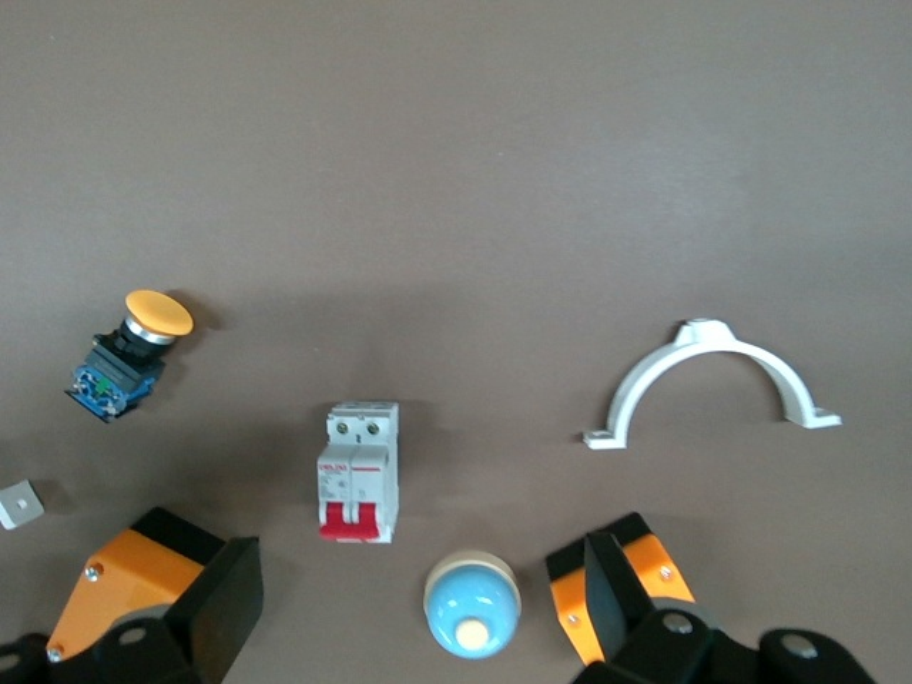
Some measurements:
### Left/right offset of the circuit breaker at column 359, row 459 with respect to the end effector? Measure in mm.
42 to the left

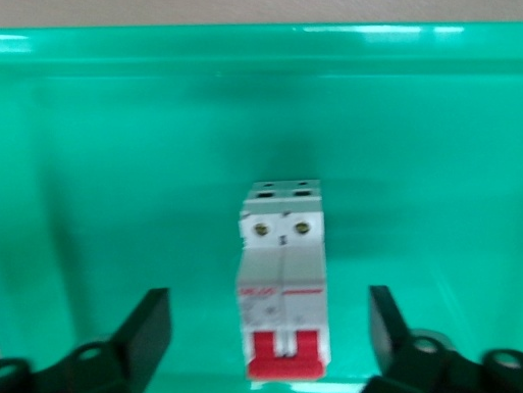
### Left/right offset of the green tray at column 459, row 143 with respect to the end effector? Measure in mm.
94 to the right

